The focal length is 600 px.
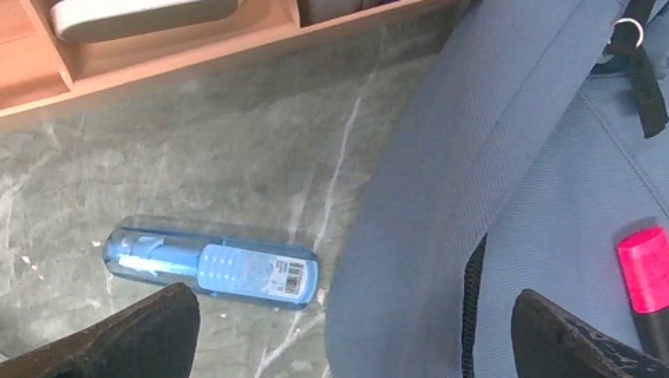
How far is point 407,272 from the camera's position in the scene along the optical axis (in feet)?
0.69

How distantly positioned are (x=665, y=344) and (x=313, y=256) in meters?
0.17

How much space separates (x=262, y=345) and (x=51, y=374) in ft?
0.59

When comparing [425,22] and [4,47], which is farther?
[425,22]

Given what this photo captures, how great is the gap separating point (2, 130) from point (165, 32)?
0.07 meters

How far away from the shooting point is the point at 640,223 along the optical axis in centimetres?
26.8

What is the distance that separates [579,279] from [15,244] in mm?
234

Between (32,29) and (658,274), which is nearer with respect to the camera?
(32,29)

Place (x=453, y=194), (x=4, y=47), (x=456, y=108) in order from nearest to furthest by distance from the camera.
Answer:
(x=453, y=194)
(x=456, y=108)
(x=4, y=47)

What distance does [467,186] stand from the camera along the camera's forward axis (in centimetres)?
18.5

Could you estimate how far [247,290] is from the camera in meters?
0.25

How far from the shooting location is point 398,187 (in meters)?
0.24

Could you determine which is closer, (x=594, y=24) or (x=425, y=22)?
(x=594, y=24)

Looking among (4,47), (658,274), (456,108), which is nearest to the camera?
(456,108)

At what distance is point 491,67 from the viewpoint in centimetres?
20.7

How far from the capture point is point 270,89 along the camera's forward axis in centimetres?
26.0

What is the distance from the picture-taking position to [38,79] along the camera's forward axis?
0.767 ft

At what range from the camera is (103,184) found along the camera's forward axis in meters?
0.25

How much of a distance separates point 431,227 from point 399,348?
0.04 m

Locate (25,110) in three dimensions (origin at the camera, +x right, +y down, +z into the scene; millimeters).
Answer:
(-101, -26, 204)

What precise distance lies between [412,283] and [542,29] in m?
0.10

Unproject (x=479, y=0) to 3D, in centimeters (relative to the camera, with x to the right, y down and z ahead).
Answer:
(5.8, -7.4, 23.7)

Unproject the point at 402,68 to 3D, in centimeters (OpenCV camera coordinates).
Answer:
(3.1, -5.4, 27.1)
